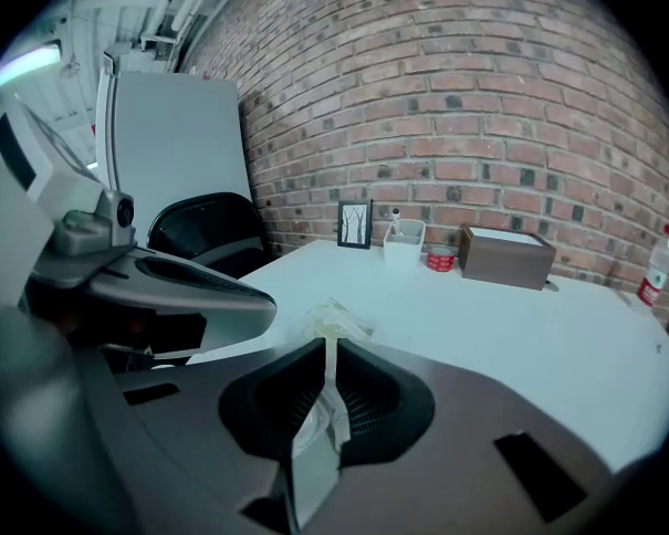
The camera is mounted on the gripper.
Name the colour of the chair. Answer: Black
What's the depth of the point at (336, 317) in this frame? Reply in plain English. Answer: It's roughly 7.2 inches from the lens.
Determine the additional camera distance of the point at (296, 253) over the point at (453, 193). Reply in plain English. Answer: 7.5 inches, approximately.
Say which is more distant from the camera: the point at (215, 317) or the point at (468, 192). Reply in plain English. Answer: It would be the point at (468, 192).
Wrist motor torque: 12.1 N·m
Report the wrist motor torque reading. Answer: The wrist motor torque is 12.1 N·m.
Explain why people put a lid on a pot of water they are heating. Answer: A lid traps heat and steam, so the water boils sooner.
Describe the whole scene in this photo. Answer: A gripper with black fingertips holds something pale and thin above a white table beside a brick wall. On the table are a small framed picture of bare trees, a white container with a pen-like item in it, a red roll, a brown box and a bottle at the far right. Part of another robot arm and a black chair are on the left.
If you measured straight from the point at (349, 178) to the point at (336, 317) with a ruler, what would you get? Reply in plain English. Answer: Roughly 17.6 inches in a straight line.
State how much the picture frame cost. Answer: Can't tell from the photo
